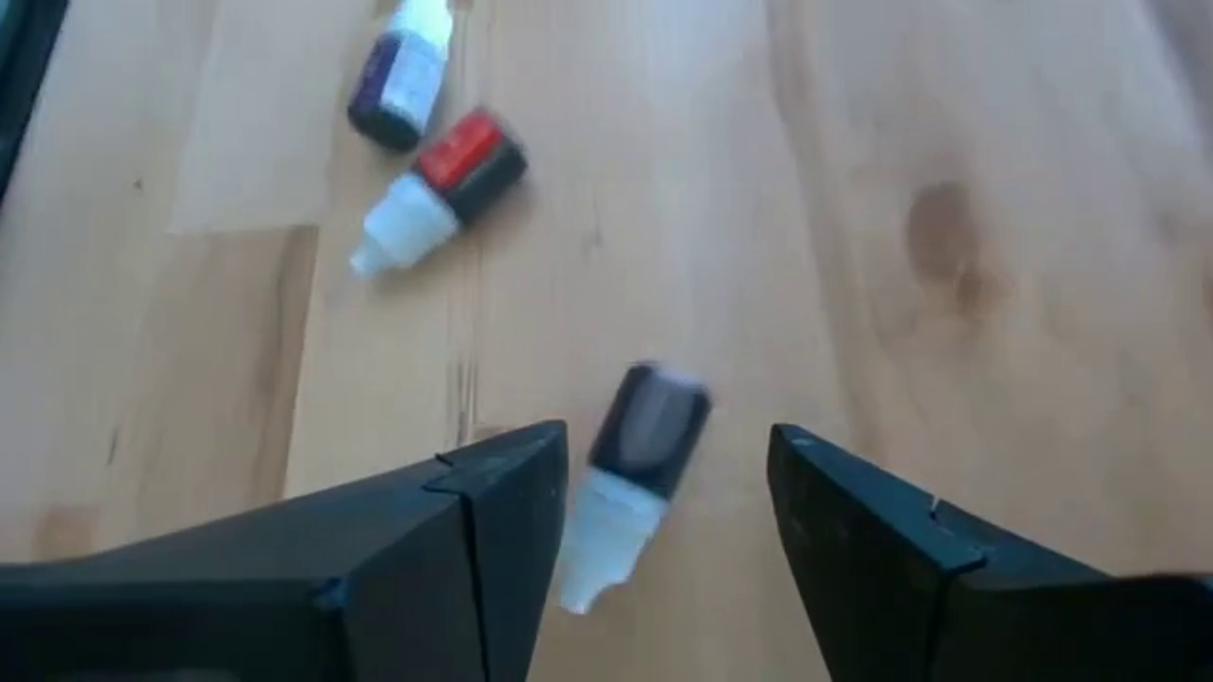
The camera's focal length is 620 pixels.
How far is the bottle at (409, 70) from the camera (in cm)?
14.7
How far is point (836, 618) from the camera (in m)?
0.081
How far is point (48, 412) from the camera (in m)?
0.143
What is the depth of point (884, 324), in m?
0.134
